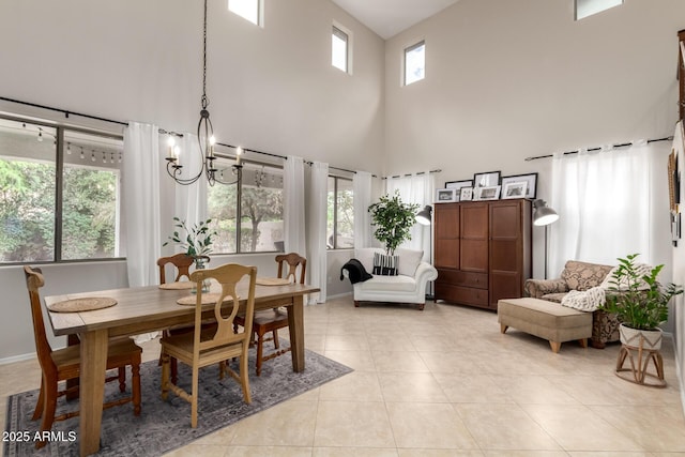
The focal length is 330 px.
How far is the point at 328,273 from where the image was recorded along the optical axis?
5.84 meters

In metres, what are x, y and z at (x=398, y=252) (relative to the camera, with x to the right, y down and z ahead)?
(0.98, 0.41, 5.72)

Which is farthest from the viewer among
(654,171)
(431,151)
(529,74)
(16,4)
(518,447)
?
(431,151)

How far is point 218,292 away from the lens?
8.41 feet

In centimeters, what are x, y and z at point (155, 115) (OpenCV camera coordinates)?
(-217, -132, 382)

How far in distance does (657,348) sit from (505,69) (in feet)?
14.4

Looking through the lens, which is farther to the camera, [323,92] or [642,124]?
[323,92]

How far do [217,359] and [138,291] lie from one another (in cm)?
98

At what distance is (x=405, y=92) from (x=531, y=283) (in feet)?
14.2

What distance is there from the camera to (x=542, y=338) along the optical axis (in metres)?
3.71

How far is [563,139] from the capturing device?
4645mm

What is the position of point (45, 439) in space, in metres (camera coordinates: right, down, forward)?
(-1.69, 1.20, 1.87)

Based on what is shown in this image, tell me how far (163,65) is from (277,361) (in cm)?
359

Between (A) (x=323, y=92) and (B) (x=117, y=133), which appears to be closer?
(B) (x=117, y=133)

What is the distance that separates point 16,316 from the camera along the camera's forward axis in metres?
3.02

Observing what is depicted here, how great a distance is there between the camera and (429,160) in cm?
615

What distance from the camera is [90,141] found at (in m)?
3.50

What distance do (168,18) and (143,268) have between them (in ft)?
9.69

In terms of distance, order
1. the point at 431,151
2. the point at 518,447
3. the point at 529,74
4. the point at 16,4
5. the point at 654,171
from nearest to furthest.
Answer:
the point at 518,447 < the point at 16,4 < the point at 654,171 < the point at 529,74 < the point at 431,151

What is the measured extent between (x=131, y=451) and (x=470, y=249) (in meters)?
4.66

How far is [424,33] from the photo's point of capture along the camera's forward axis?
6293mm

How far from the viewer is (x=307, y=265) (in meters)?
5.34

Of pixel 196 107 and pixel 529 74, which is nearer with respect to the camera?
pixel 196 107
